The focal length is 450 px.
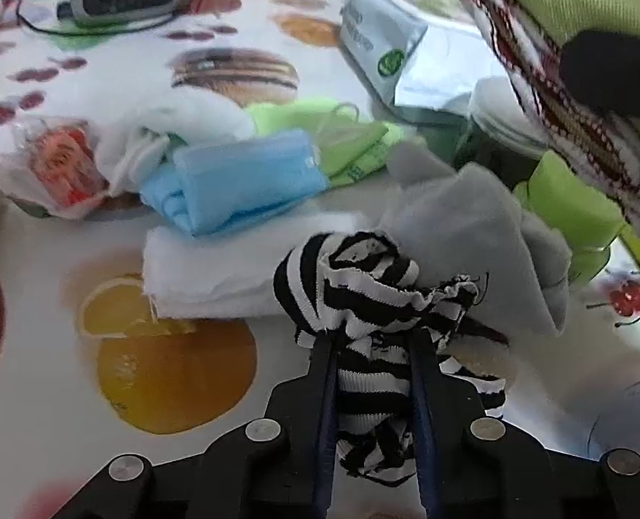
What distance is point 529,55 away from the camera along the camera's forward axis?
0.093m

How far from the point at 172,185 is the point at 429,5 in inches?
9.48

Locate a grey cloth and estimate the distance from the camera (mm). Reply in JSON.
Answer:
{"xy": [486, 212], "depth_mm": 150}

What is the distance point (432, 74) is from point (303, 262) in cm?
18.3

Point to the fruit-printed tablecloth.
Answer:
(5, 431)

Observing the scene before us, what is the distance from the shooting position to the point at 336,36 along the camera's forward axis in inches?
14.72

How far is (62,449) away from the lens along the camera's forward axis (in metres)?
0.135

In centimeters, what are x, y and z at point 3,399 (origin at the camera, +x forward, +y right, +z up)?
(14.1, -12.8, -5.8)

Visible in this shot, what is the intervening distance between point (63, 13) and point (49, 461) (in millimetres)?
416

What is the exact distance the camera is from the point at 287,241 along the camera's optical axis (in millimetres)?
181

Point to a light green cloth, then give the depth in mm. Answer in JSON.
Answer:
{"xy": [326, 134], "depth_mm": 259}

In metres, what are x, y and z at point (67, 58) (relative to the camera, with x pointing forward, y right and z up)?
(0.303, -0.215, 0.160)

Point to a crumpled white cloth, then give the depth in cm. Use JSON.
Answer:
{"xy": [167, 139], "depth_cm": 18.8}

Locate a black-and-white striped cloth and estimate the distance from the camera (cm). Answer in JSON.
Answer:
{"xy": [370, 293], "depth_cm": 12.2}

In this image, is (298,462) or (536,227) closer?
(298,462)

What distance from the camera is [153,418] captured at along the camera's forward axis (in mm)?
150

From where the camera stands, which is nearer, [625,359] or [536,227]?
[536,227]

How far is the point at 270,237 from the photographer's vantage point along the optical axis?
7.10 inches

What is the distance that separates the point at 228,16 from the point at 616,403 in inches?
17.13

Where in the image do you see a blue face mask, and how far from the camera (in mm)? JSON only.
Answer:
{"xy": [239, 176], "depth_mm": 173}

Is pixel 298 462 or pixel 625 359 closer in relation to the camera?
pixel 298 462

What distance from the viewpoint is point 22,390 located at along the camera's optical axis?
0.476 feet

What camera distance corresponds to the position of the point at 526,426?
162 millimetres
